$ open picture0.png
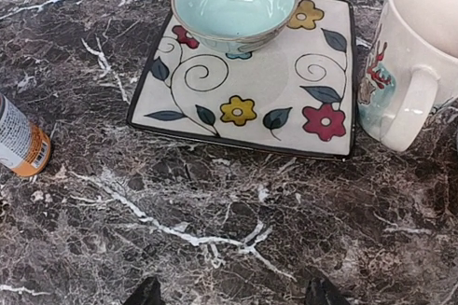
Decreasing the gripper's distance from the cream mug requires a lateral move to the right.
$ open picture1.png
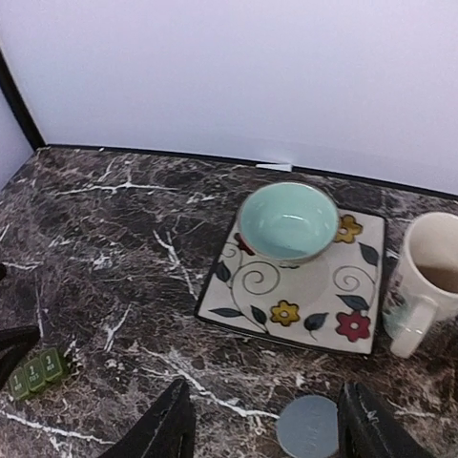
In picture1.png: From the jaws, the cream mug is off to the right as seen in the photo.
